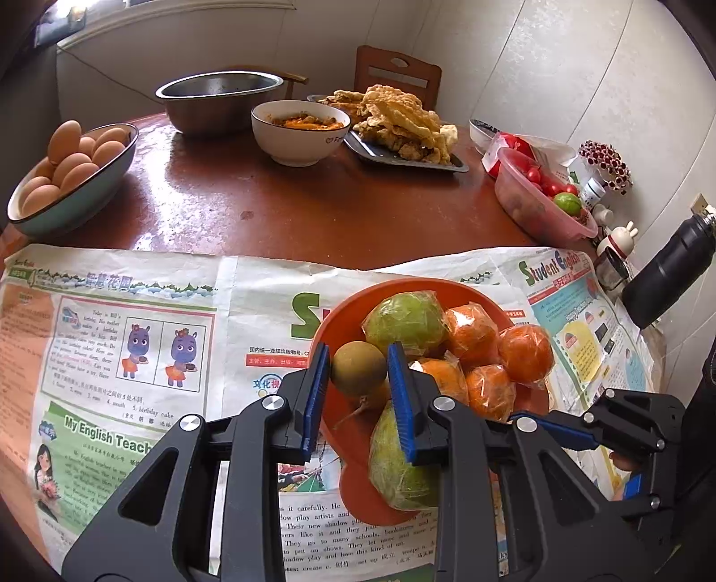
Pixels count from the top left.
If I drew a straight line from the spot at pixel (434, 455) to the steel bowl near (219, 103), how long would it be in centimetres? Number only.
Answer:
36.9
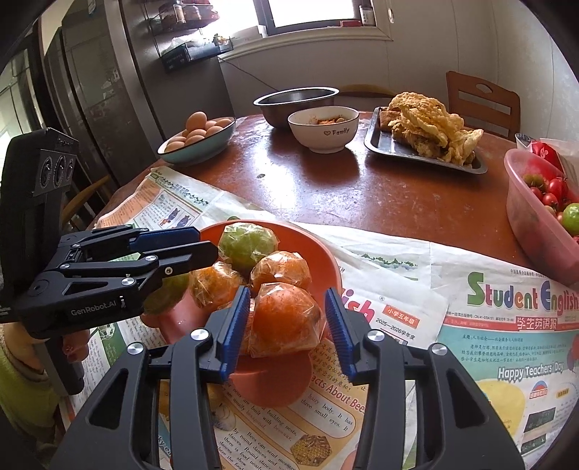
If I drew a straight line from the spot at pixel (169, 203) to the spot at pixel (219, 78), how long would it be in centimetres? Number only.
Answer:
104.2
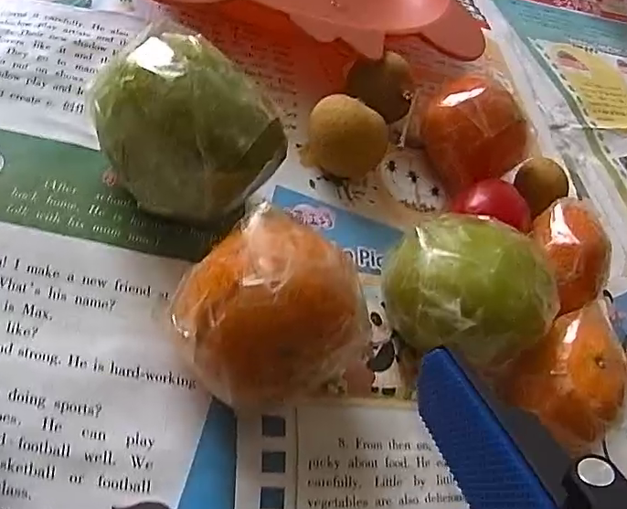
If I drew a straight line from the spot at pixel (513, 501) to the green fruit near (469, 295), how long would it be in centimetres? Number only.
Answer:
7.1
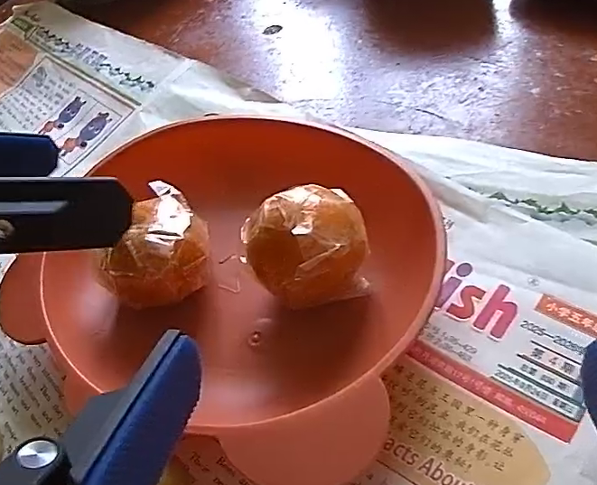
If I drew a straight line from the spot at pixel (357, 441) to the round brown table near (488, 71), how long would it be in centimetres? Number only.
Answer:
21.4
